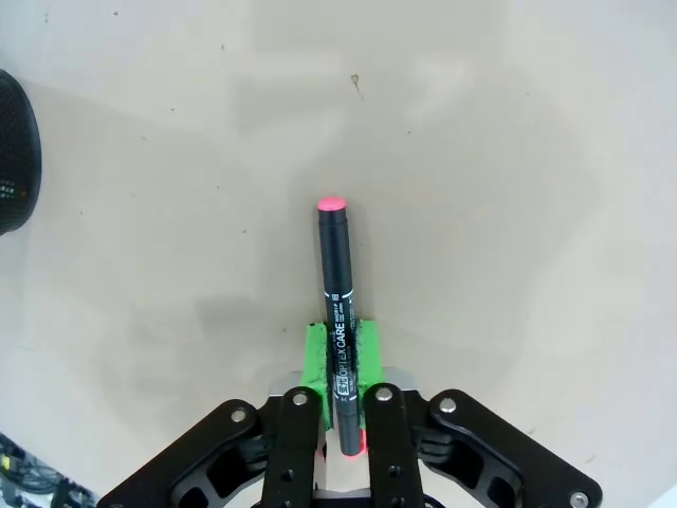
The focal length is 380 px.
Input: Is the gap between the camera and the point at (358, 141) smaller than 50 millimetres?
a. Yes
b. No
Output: b
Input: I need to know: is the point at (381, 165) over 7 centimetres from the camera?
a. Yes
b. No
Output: a
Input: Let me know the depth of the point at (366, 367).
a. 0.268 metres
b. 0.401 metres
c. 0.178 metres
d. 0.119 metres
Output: d
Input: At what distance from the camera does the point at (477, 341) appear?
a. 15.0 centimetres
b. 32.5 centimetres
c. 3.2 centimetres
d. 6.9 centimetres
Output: a
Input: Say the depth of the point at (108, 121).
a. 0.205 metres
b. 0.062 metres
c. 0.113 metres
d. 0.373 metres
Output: c
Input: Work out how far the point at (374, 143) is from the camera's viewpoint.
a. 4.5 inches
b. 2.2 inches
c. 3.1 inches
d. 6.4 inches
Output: a
